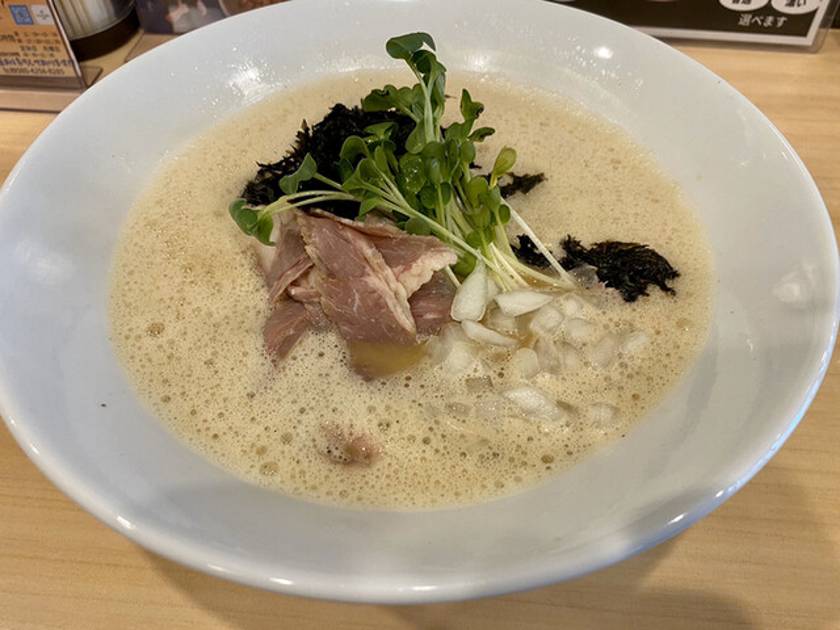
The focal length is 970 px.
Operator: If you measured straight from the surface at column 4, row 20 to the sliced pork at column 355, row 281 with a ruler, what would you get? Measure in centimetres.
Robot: Looks like 18.5cm.
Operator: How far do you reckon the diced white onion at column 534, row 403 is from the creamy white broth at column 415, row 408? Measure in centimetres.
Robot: 3.2cm
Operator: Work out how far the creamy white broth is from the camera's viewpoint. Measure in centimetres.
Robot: Roughly 25.8cm from the viewpoint.
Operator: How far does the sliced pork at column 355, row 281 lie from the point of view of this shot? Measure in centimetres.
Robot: Roughly 26.8cm.
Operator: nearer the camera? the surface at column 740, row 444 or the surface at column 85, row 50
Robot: The nearer one is the surface at column 740, row 444.
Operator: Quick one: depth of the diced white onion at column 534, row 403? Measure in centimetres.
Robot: 25.5cm or so.
